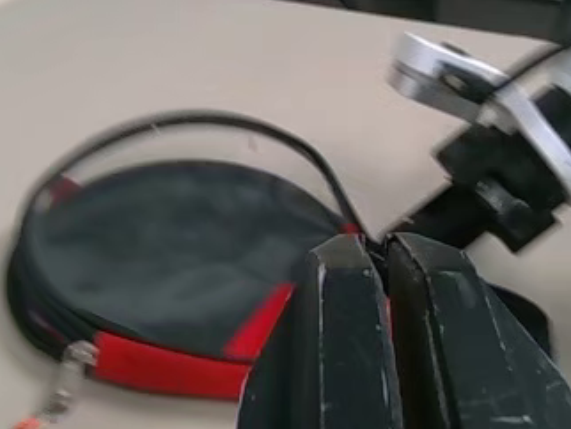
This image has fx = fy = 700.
Using depth, how far is the spot at (211, 250) from the spot at (346, 323)?
29.1 cm

How far is the spot at (43, 259) from where the picture was taken?
35.0 cm

What's the depth of the spot at (346, 323) in this frame?
7.2 cm

